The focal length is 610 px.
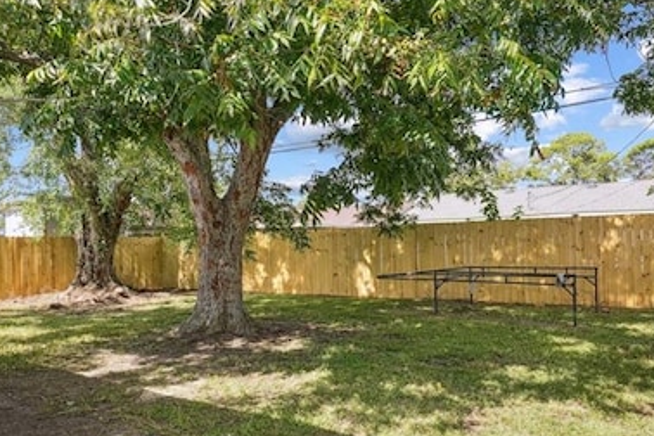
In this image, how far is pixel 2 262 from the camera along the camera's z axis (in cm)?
1326

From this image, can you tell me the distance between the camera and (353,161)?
847cm

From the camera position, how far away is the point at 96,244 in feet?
43.7

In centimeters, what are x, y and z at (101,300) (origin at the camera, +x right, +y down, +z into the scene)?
(-475, 173, 1270)

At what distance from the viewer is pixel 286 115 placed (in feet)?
22.1

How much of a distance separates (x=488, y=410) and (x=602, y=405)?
0.86 m

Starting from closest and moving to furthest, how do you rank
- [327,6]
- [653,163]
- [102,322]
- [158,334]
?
[327,6], [158,334], [102,322], [653,163]

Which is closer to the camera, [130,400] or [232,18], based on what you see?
[232,18]

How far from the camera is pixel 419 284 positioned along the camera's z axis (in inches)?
501

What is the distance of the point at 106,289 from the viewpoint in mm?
13161

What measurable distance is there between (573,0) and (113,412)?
452 cm

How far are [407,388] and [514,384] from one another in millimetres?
924

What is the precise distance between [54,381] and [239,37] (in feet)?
12.3

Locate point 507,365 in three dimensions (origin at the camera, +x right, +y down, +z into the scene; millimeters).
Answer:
(1735, 1425, 5959)

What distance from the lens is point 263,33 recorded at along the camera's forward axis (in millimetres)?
3968

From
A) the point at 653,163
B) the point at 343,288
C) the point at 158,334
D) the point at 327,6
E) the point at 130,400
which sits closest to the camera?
the point at 327,6

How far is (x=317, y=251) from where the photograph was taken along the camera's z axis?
1387 cm

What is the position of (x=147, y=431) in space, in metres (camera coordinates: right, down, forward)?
(-1.21, 1.44, 4.08)

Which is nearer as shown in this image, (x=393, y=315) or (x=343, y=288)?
(x=393, y=315)

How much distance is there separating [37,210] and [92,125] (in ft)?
28.6

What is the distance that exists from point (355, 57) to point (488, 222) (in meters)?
8.51

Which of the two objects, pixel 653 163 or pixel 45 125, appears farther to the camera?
pixel 653 163

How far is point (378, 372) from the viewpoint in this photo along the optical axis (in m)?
5.67
